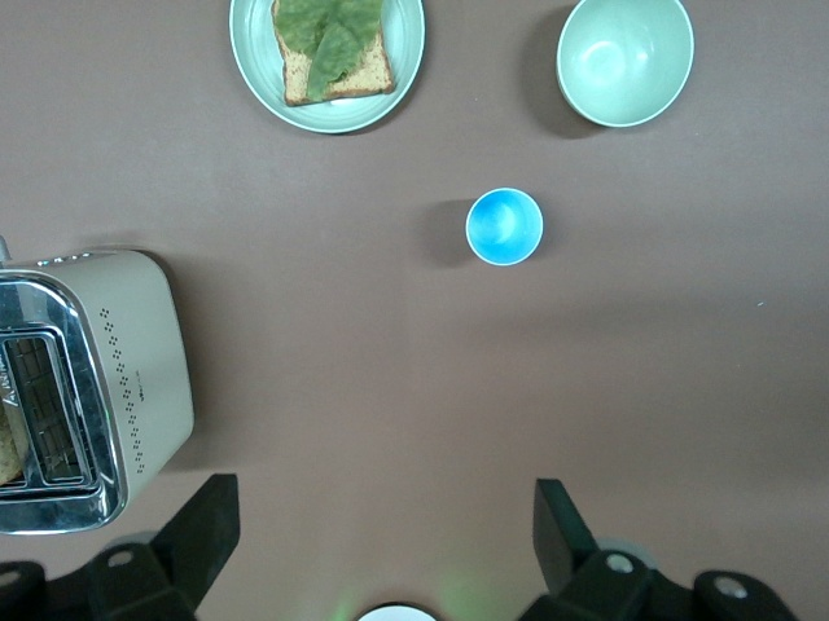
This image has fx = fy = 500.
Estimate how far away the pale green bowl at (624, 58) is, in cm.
50.0
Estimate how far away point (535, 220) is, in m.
0.546
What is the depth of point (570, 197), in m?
0.578
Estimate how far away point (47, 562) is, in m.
0.679
